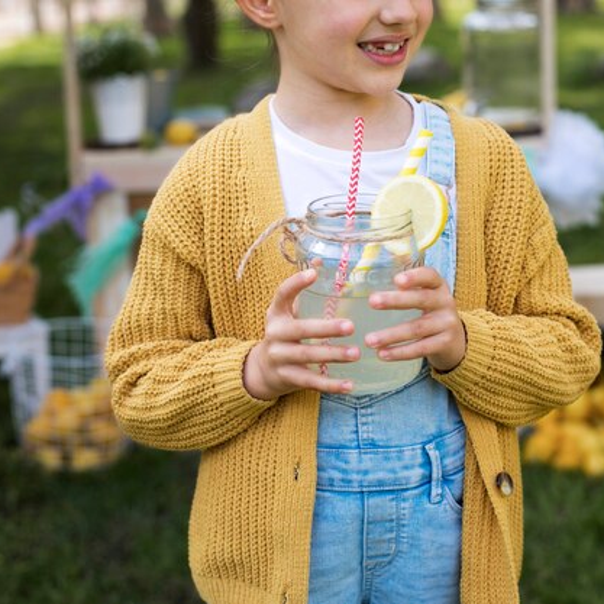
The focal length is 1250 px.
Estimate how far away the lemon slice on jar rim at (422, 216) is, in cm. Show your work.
Edge pixels: (380, 190), (444, 228)
Physical span ~ 8.7 cm
Span in the image = sqrt((444 - 380)**2 + (228 - 190)**2) = 74 px
Depth = focal length * physical span / span in the image = 1250 * 8.7 / 74 = 147.0 cm
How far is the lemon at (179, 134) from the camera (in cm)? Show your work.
Edge pixels: (164, 133), (198, 133)
Physical span ~ 12.2 cm
Span in the image = 198 - 164 = 34 px
Depth = focal length * physical span / span in the image = 1250 * 12.2 / 34 = 448.5 cm
